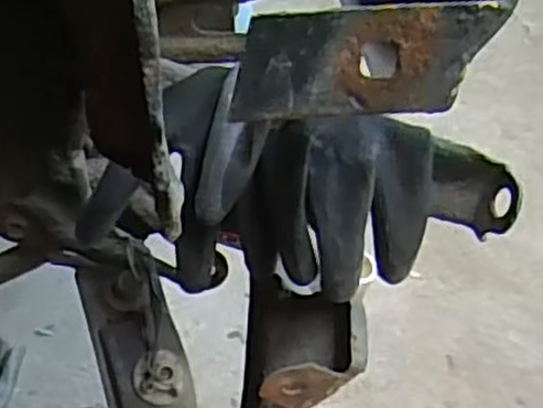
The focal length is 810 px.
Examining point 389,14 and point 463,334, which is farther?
point 463,334

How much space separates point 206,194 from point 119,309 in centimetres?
23.8

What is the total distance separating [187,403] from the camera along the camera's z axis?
1.789ft

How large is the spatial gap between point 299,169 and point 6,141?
0.750 feet

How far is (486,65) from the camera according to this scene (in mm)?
2321

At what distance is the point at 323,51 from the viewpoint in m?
0.226

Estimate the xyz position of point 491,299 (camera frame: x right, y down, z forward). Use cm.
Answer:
(37.8, 16.4, 140.8)

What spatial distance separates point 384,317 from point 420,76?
1164 millimetres

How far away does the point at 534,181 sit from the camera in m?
1.803

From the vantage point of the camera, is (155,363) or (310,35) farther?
(155,363)

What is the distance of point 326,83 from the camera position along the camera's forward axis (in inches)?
9.15

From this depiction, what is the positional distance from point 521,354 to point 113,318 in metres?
0.894

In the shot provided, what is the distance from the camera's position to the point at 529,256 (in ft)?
4.992

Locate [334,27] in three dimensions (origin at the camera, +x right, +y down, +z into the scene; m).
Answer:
(0.017, -0.048, 0.222)

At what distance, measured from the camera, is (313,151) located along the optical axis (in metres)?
0.347

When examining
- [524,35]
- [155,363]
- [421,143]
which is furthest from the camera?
[524,35]

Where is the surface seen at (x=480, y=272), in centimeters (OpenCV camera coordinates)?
(37.9, 12.5, 148.8)

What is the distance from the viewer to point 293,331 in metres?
0.414

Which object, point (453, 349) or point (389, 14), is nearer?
point (389, 14)

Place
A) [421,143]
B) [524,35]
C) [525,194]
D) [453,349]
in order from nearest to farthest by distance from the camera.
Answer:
1. [421,143]
2. [453,349]
3. [525,194]
4. [524,35]

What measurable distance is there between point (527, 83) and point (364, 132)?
193.7cm

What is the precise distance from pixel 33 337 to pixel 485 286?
77.9 cm

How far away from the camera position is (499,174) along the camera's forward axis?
345 mm
